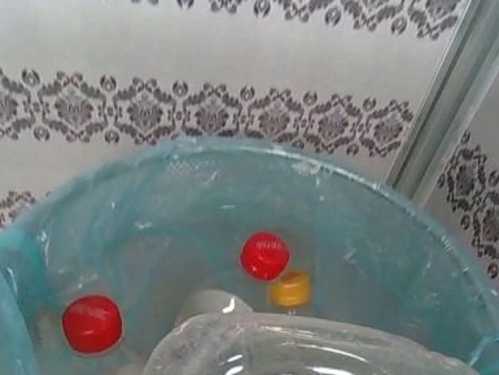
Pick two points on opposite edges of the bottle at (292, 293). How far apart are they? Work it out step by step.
Real size ≈ 3.3 cm
Edges: (268, 293), (311, 293)
Apparent size = 311 - 268 = 43 px
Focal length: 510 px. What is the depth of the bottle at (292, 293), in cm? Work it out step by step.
Depth = focal length × real size / apparent size = 510 × 3.3 / 43 = 39.1 cm
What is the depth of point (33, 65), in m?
0.404
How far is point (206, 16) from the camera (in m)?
0.399
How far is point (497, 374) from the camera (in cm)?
25.7
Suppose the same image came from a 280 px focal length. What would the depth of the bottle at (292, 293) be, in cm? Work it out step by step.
Depth = focal length × real size / apparent size = 280 × 3.3 / 43 = 21.5 cm
